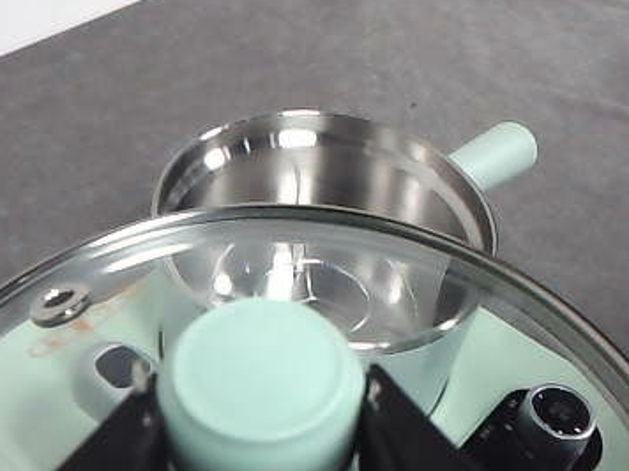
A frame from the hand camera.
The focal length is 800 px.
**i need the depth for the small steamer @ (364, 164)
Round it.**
approx. 43 cm

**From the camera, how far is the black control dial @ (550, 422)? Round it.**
approx. 39 cm

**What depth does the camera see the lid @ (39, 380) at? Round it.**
approx. 16 cm

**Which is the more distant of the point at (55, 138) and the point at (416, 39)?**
the point at (416, 39)

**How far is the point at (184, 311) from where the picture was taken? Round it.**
approx. 17 cm

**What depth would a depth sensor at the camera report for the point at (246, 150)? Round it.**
approx. 41 cm

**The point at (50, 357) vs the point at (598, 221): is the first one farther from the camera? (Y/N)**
N

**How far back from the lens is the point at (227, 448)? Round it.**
approx. 10 cm

